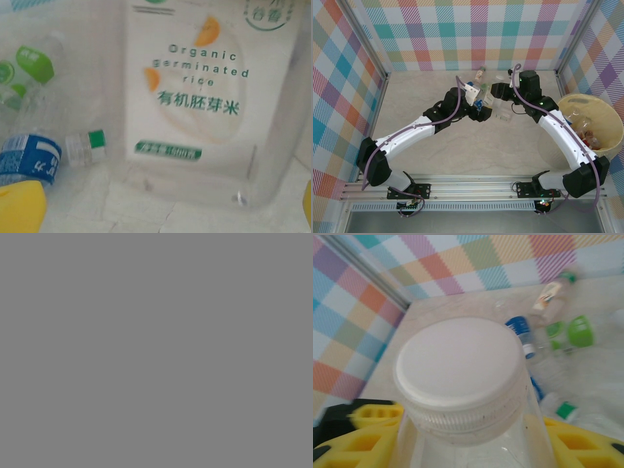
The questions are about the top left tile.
Measure the gap from the fingertips to the green-capped bottle seen at (87,147). Measure in cm. Number only.
24.6

Could you work out how far sideways the hand needs to shift to line up with the blue-labelled bottle seen at (28,158) (cm)? Number only. Use signs: + is right.
-15.3

